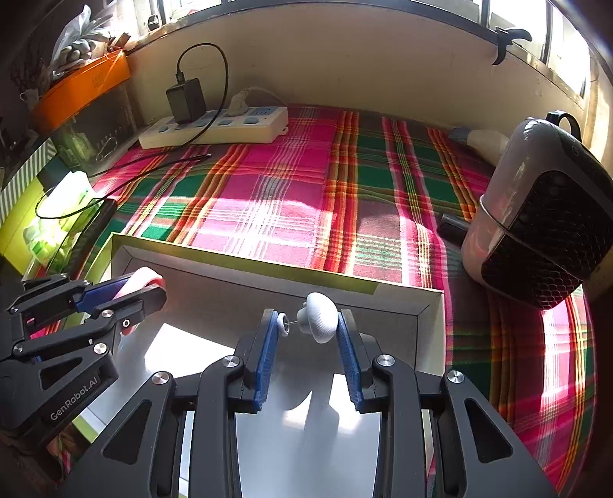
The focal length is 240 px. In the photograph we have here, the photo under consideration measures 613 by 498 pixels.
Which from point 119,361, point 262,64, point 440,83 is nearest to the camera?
point 119,361

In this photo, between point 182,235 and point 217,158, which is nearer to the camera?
point 182,235

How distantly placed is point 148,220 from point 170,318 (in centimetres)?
12.0

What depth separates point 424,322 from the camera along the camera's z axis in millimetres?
123

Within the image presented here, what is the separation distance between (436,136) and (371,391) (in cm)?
36.5

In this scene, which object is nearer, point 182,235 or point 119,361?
point 119,361

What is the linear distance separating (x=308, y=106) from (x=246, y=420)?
41.6cm

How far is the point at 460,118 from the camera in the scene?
0.28 m

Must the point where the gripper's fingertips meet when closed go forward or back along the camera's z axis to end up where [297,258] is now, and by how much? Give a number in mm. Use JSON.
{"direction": "forward", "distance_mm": 40}

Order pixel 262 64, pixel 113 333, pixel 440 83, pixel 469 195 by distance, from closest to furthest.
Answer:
1. pixel 113 333
2. pixel 469 195
3. pixel 440 83
4. pixel 262 64

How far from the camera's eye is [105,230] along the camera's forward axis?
0.20 m

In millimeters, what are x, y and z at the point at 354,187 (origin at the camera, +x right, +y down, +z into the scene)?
(46, -64, 210)

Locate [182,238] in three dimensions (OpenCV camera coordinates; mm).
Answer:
(-104, -16, 183)

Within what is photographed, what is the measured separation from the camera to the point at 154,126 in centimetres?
30.7

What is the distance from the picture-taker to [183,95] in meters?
0.24

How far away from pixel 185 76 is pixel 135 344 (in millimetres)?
453

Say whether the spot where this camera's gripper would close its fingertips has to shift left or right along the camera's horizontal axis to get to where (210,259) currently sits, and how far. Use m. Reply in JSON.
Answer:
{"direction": "left", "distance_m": 0.059}

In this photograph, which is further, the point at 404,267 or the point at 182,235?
the point at 182,235

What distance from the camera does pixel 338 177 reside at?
223mm

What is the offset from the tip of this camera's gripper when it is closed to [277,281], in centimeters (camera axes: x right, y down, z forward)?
(-1.7, -2.2, 0.8)

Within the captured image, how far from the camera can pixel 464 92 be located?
0.24 metres

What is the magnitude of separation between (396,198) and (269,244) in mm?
125

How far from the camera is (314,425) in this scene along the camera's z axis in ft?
0.34

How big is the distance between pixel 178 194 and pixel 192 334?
155 millimetres

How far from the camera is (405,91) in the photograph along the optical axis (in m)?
0.28

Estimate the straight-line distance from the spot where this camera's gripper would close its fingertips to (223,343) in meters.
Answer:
0.05

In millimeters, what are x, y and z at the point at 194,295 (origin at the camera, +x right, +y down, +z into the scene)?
(-77, 27, 151)
